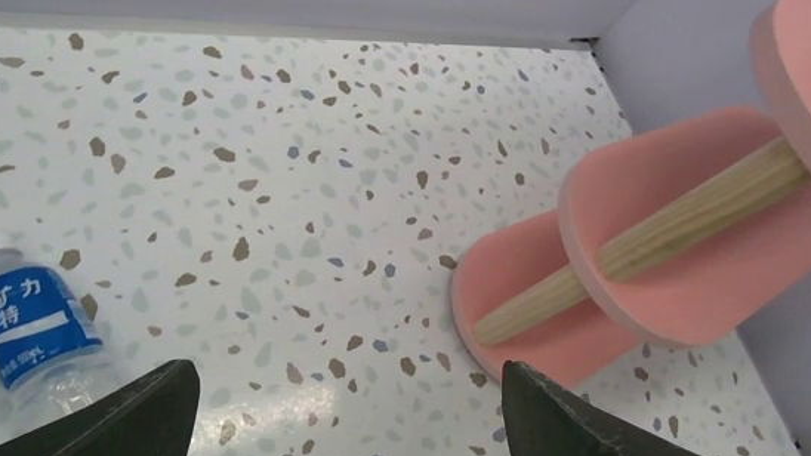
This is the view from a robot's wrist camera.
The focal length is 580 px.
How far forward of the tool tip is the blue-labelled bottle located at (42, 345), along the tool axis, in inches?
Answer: 5.4 inches
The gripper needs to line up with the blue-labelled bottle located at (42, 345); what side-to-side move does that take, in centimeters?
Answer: left 21.2 centimeters
